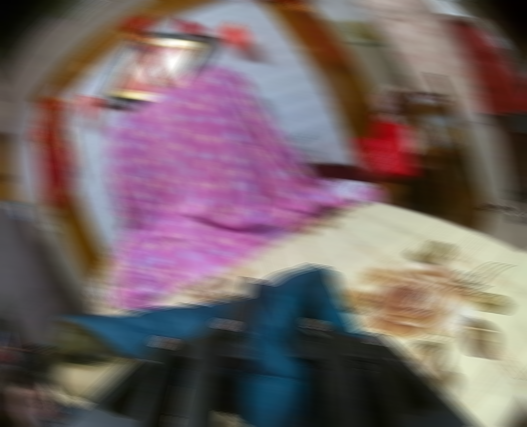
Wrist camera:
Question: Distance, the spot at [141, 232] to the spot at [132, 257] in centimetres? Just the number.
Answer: 15.7

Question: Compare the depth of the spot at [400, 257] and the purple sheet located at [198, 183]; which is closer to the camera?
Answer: spot at [400, 257]

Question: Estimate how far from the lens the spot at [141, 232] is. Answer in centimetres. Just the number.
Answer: 86.1

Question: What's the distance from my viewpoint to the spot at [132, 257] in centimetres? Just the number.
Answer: 75.0

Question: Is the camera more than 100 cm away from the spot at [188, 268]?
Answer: No

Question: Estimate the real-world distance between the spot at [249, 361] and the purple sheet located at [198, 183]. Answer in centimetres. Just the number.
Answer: 97.3

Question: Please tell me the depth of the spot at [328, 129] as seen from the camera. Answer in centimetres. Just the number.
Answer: 103.6

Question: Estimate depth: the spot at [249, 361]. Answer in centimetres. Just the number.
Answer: 6.6

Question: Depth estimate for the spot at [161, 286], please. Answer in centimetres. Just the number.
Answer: 71.3

